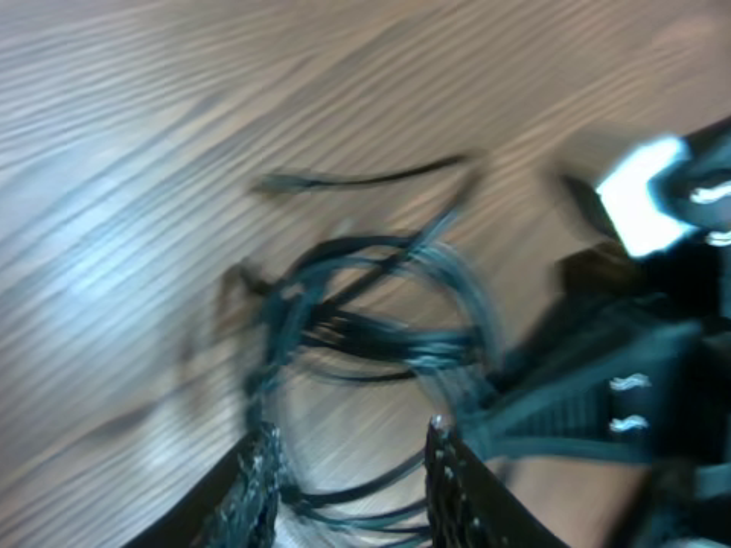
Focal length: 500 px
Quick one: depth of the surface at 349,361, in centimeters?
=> I'd estimate 32.5 centimetres.
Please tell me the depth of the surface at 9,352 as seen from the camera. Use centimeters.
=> Around 22.5 centimetres.
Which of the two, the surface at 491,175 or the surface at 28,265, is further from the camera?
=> That would be the surface at 491,175.
